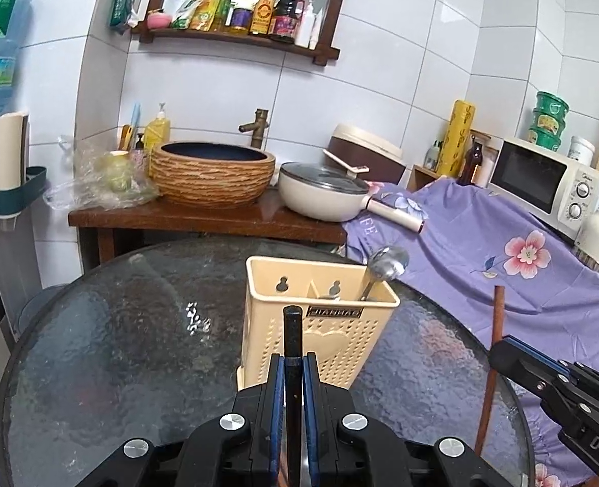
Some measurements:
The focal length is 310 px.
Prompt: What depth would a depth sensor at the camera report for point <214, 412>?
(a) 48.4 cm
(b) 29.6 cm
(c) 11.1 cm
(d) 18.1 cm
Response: (b)

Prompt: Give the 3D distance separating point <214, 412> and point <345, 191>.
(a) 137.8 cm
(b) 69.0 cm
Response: (b)

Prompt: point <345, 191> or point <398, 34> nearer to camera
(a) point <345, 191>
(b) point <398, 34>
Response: (a)

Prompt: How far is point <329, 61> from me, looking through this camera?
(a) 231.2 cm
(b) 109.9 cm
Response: (b)

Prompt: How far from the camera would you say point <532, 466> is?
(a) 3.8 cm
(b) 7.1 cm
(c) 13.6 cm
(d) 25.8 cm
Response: (d)

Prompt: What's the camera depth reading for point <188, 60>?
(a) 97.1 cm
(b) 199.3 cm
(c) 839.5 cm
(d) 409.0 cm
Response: (a)

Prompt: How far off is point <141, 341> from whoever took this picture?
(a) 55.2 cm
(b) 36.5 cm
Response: (b)

